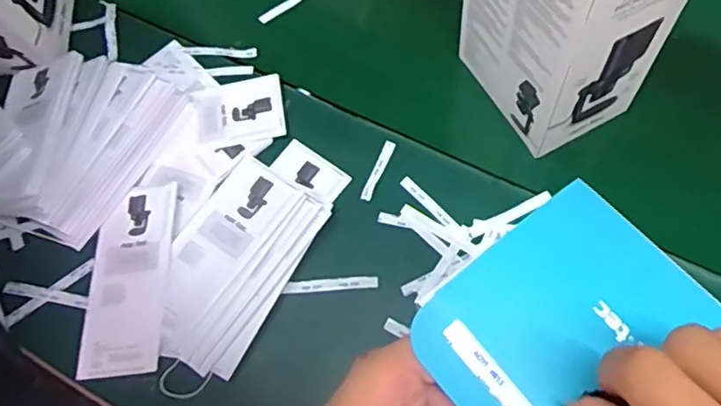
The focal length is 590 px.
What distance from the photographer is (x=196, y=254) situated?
57.1 cm

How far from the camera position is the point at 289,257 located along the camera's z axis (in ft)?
1.83

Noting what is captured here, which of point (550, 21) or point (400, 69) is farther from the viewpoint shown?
point (400, 69)

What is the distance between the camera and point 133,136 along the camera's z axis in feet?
2.01

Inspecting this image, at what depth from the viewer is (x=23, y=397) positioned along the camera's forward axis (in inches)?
24.32

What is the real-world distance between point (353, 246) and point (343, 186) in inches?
2.47

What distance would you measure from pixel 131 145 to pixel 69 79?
103 mm

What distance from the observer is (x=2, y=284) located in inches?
23.09

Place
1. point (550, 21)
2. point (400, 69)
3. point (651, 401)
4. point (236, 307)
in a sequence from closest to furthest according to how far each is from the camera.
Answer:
1. point (651, 401)
2. point (550, 21)
3. point (236, 307)
4. point (400, 69)

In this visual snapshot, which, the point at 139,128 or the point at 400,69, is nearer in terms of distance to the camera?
the point at 139,128

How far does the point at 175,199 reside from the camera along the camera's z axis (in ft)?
1.96

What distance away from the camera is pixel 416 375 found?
271 mm

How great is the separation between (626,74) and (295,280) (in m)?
0.36

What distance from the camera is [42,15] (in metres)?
0.64

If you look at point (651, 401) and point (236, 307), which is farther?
point (236, 307)

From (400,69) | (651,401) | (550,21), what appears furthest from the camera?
(400,69)

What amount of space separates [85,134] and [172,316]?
0.673 feet

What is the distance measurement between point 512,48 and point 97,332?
44.9 cm

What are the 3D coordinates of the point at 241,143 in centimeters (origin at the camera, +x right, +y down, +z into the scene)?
(-12.3, -6.2, 62.3)

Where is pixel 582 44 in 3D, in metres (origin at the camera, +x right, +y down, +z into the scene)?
(0.169, -0.120, 0.438)

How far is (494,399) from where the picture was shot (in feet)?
0.87

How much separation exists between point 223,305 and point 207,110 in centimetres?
21.4

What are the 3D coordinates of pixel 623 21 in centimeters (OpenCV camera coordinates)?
(20.0, -13.8, 43.4)
